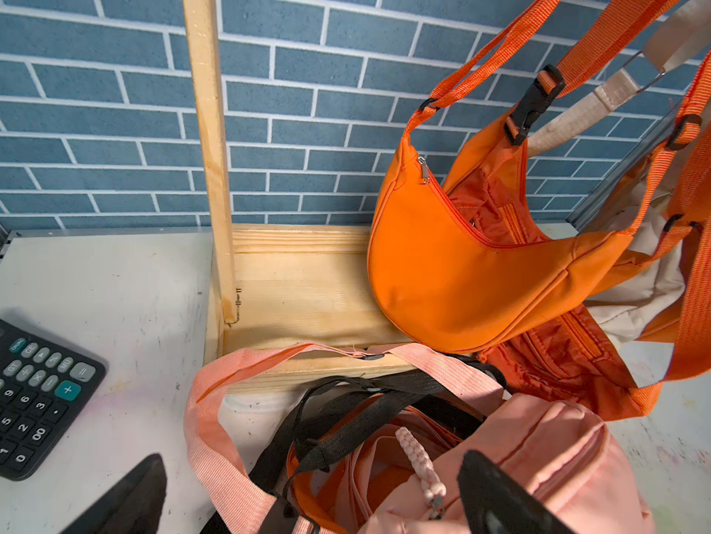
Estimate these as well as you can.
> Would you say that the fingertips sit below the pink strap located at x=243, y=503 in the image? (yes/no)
no
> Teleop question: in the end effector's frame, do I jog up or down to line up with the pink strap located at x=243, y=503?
down
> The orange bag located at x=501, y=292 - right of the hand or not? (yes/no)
yes
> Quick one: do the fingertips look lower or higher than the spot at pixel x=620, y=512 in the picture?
higher
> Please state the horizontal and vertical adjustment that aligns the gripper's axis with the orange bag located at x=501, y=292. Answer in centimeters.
20.1 right; 6.1 down
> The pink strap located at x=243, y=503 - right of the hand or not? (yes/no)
no
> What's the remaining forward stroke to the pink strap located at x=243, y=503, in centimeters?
6.6
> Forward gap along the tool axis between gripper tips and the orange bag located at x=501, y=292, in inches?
8.6
